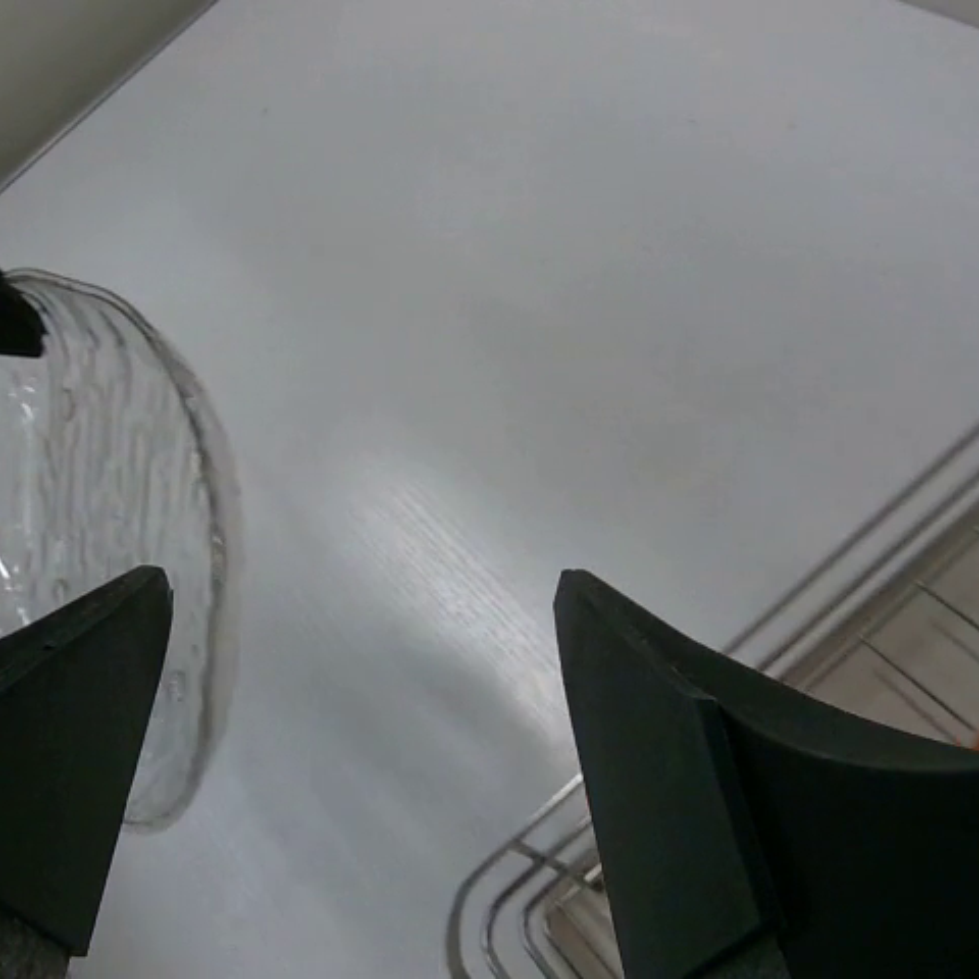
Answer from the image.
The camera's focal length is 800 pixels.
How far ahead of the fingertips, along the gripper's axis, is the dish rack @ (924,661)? Roughly 6.6 cm ahead of the tips.
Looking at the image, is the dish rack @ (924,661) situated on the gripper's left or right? It's right for the dish rack @ (924,661).
